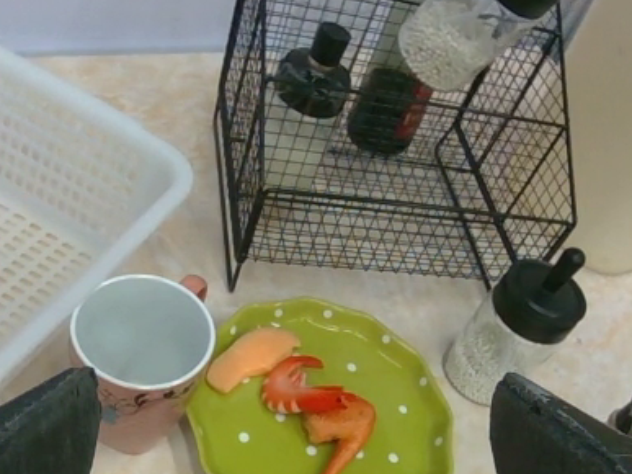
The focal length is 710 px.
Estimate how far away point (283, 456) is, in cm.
48.1
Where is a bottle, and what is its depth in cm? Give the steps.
Pixel: (307, 90)
Edges: (269, 92), (336, 118)
Span in the image = sqrt((336 - 269)^2 + (118 - 92)^2) = 72 px
Physical span ≈ 5.5 cm
Depth = focal length * physical span / span in the image = 710 * 5.5 / 72 = 54.2 cm
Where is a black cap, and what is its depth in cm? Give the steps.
Pixel: (538, 295)
Edges: (494, 299), (583, 295)
Span in the image = sqrt((583 - 494)^2 + (299 - 295)^2) = 89 px
Physical span ≈ 6.3 cm
Depth = focal length * physical span / span in the image = 710 * 6.3 / 89 = 50.3 cm
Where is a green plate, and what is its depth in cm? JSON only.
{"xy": [258, 458], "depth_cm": 47.5}
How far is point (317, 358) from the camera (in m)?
0.507
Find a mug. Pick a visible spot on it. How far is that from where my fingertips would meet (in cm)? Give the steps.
Where the fingertips would meet: at (287, 391), depth ≈ 14.9 cm
Mug: at (144, 335), depth ≈ 45.2 cm
Forward = object depth - fingertip depth = 45.2 - 14.9 = 30.3 cm
Right of the fingertips ≈ -9.2 cm
Down from the fingertips ≈ 0.4 cm
Total distance = sqrt(forward^2 + right^2 + down^2) = sqrt(30.3^2 + (-9.2)^2 + 0.4^2) = 31.7 cm
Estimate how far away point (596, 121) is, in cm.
63.2
